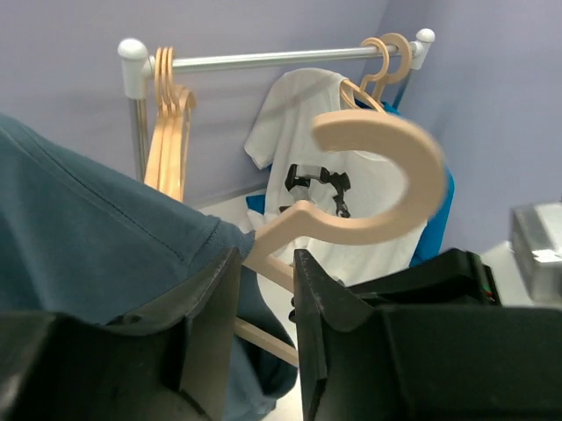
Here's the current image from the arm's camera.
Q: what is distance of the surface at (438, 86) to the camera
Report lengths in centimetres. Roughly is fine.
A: 74 cm.
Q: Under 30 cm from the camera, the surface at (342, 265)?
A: No.
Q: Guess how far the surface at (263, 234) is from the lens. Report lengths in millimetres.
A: 197 mm.
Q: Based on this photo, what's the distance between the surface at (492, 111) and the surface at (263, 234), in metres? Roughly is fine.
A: 0.67 m.
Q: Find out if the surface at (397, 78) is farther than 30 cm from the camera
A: Yes.
